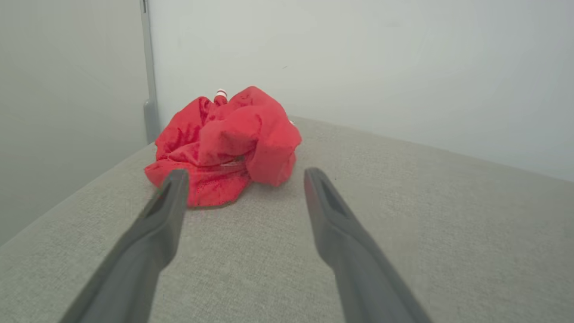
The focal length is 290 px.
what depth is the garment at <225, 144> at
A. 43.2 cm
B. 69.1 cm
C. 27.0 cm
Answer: C
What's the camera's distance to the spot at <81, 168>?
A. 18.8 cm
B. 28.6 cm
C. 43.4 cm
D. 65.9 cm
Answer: D
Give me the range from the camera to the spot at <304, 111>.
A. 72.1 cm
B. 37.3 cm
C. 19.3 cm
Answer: A
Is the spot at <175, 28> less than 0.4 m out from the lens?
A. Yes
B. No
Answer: B
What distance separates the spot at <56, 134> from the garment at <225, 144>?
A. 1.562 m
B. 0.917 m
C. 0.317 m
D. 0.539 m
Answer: D
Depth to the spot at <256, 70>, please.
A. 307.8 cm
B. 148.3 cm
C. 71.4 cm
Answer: C
